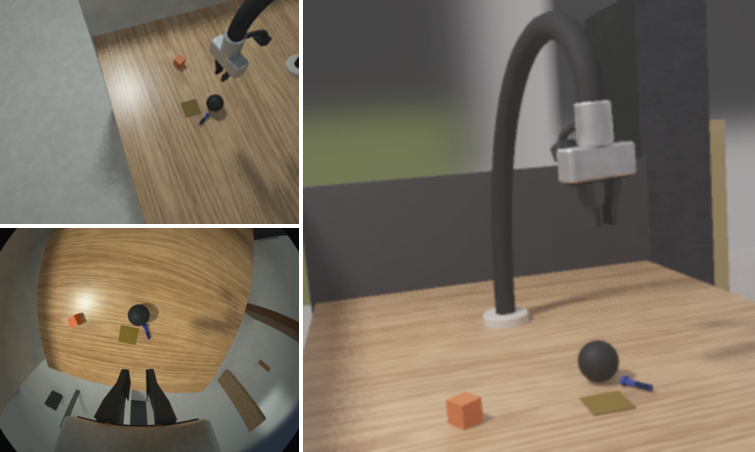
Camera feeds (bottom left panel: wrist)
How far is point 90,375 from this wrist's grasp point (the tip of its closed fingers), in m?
0.401

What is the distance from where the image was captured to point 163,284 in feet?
0.941

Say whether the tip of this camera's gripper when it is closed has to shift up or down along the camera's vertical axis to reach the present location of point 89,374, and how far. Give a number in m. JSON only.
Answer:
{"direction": "down", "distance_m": 0.109}

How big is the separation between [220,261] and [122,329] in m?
0.427

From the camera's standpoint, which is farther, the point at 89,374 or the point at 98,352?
the point at 89,374

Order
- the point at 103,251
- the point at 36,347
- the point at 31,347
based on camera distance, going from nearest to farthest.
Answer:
the point at 103,251 < the point at 31,347 < the point at 36,347

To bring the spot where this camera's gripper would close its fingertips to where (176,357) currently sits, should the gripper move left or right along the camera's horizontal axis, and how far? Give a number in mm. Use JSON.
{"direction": "right", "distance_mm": 116}

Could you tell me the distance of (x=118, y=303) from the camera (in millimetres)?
301

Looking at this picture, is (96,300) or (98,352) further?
(98,352)

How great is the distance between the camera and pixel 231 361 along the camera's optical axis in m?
1.605

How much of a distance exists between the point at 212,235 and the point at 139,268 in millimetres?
310

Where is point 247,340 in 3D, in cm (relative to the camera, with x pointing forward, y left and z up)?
(143.8, -183.7, 0.4)

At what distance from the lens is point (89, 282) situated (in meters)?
0.262

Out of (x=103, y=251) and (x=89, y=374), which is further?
(x=89, y=374)

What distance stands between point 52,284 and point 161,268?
15.31 inches

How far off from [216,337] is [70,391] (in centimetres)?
256.5

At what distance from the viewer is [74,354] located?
36.3 centimetres

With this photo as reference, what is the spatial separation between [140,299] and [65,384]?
233.0 cm

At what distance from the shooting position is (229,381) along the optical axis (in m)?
1.480

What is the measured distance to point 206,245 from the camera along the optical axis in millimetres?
226

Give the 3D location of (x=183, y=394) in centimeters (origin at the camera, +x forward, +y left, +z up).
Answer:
(184.4, -66.8, -107.3)

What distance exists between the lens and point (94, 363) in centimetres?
38.5

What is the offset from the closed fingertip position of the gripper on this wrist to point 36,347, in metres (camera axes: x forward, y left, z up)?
(0.231, 0.593, 0.003)

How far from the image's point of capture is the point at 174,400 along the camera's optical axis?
1.905m

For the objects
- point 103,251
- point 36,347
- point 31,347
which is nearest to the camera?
point 103,251

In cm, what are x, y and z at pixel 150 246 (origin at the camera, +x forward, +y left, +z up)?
(23.2, -0.3, 27.6)

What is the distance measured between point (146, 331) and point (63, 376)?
82.48 inches
